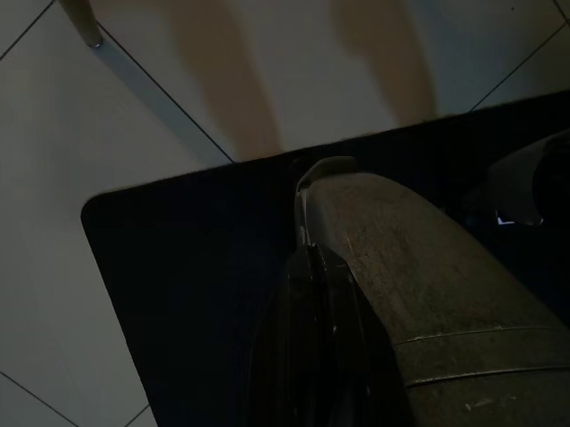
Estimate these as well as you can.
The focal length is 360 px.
Tell me the distance between the camera and the point at (218, 214). (in centimetres) A rough figure will do.
=> 65 cm
how much farther is the point at (232, 172) compared to the point at (420, 403)
(in centimetres) A rough figure will do.
=> 56 cm
Work out whether the point at (513, 100) or the point at (89, 43) is the more distant one.
=> the point at (513, 100)
depth from camera for the point at (188, 53)
(in centimetres) A rough figure will do.
=> 59 cm
